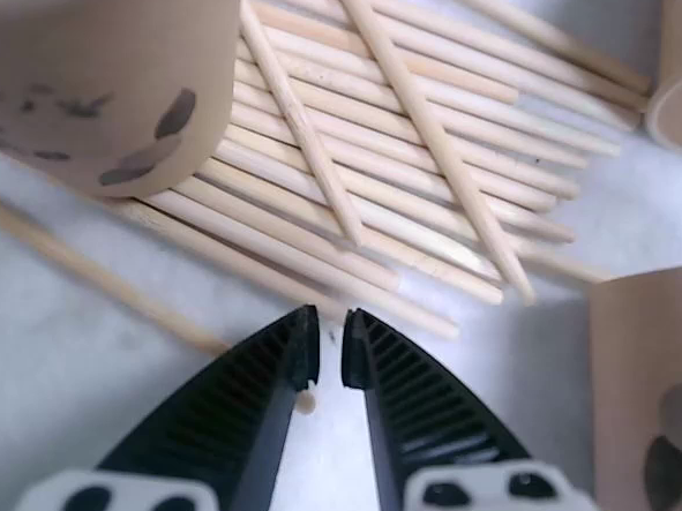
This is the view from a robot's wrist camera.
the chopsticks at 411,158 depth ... 15.4 cm
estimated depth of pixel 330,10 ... 15.8 cm
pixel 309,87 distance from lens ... 15.5 cm
